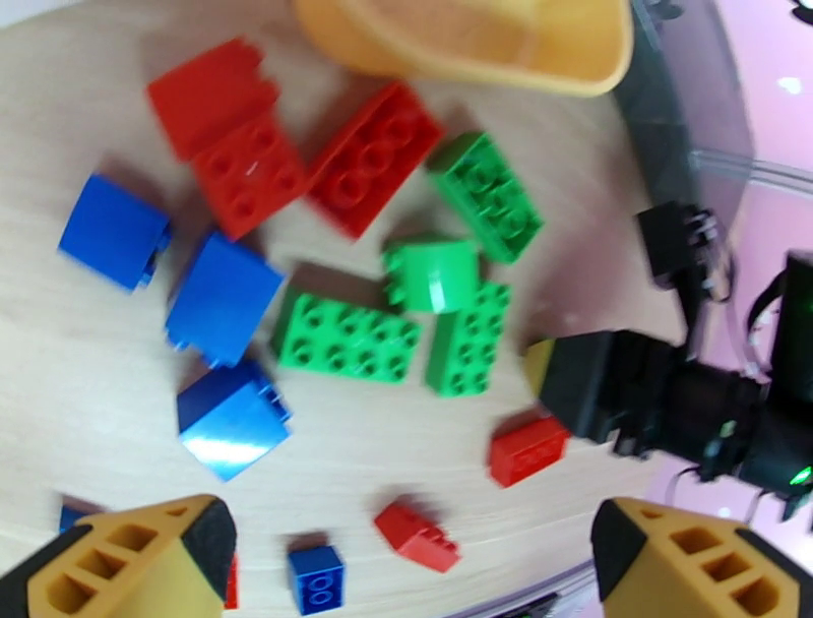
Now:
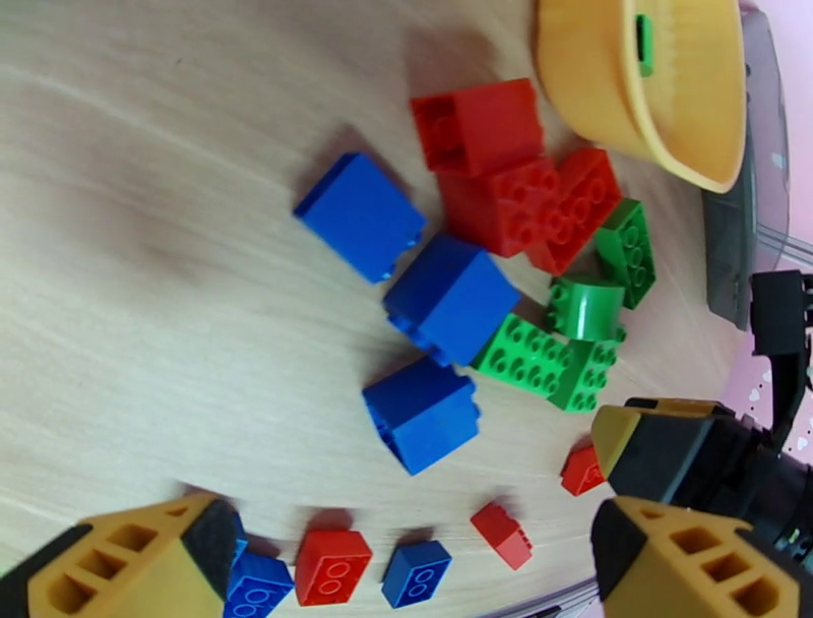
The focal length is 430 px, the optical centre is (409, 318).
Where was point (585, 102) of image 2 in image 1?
[337, 34]
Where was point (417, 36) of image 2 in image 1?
[154, 40]
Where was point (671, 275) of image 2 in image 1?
[591, 218]
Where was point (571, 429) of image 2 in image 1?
[478, 413]
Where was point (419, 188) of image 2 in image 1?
[174, 184]
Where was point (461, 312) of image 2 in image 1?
[208, 306]
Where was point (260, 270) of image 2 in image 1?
[55, 298]
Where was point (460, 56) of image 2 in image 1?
[204, 40]
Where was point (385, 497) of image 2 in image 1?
[249, 502]
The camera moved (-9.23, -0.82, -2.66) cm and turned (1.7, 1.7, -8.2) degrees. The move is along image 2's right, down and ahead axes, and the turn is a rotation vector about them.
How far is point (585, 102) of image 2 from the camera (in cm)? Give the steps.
Same point in image 1: (337, 34)
Lens distortion: too large to triangulate
Depth by eye ≈ 15.6 cm
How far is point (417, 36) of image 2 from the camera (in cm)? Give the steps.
Same point in image 1: (154, 40)
Lens distortion: too large to triangulate
Depth by eye ≈ 14.3 cm
